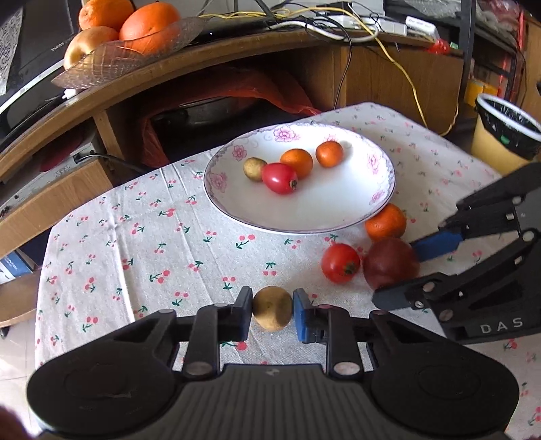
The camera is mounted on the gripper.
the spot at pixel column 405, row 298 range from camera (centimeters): 12.9
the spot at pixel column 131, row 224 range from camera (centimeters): 23.5
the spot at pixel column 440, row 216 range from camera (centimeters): 21.0
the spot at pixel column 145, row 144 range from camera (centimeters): 33.3
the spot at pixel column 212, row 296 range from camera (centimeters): 17.8
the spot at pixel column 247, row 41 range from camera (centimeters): 26.5
